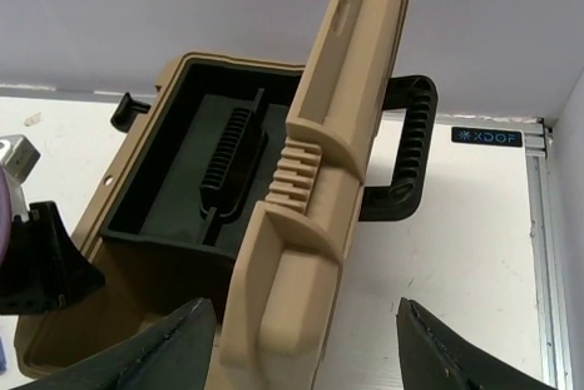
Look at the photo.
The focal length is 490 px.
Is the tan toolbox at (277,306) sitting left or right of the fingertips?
Left

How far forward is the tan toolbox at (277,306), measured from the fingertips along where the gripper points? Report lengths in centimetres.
5.4 cm

